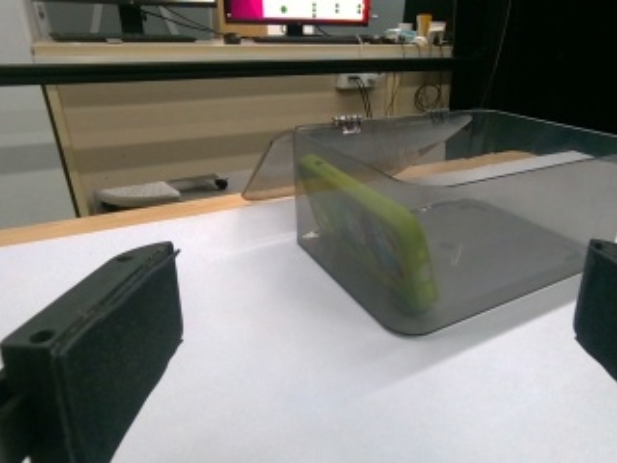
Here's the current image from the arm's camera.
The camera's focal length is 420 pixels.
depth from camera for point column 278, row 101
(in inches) Depth: 58.2in.
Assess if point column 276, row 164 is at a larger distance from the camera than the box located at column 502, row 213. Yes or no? yes
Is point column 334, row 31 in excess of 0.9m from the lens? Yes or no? yes
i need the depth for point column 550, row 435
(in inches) Estimated at 7.5in.
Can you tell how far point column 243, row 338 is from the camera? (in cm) Its depth is about 25.7cm.
